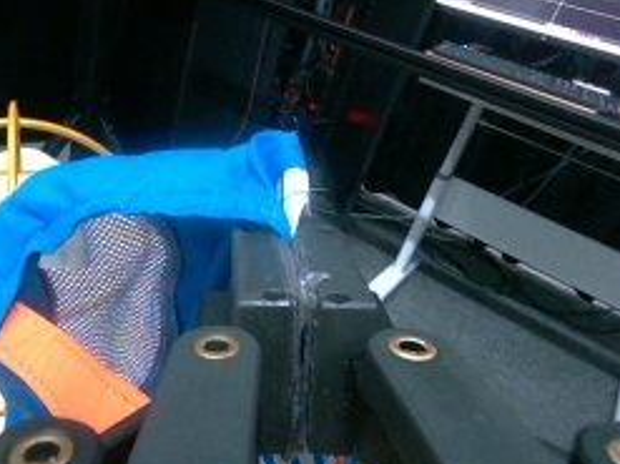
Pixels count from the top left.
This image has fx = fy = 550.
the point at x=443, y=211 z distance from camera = 181 centimeters.
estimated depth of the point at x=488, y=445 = 6 centimeters.
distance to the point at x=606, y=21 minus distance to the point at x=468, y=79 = 36 centimeters.
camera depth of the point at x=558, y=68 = 157 centimeters.
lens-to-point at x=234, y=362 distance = 7 centimeters.
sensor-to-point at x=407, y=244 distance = 187 centimeters.
